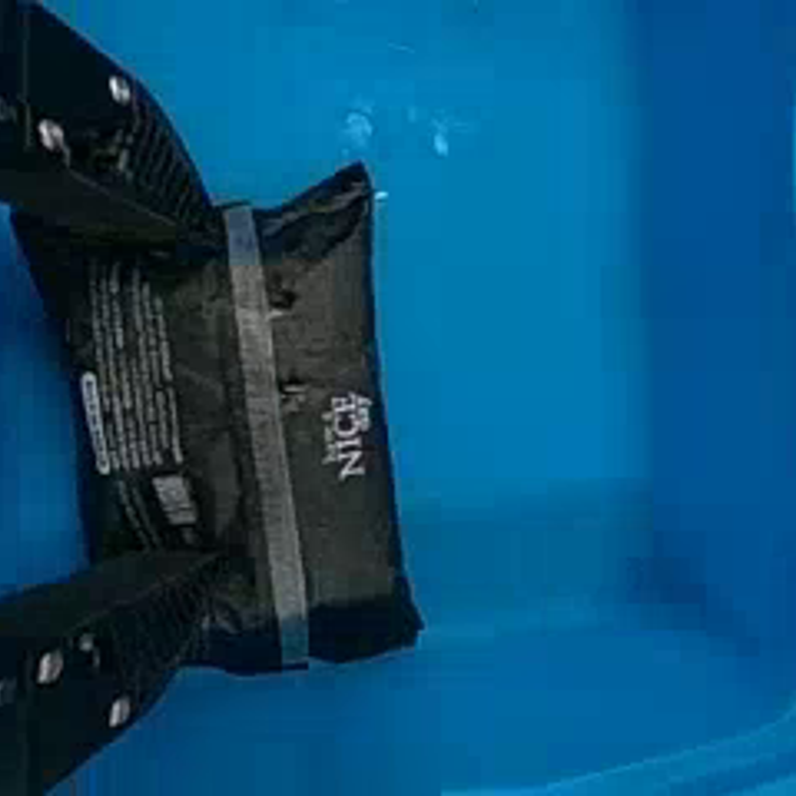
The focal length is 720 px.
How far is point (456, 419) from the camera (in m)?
0.22
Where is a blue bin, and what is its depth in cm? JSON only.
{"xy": [628, 343], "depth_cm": 23.9}
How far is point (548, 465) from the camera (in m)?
0.23
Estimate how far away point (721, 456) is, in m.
0.21
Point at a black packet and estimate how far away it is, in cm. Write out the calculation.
Pixel: (217, 326)
Opposite edges: (197, 235), (258, 672)
Span in pixels = √((258 − 197)² + (672 − 235)²) = 441 px
Physical span ≈ 11.1 cm
Depth = focal length × physical span / span in pixels = 720 × 11.1 / 441 = 18.1 cm
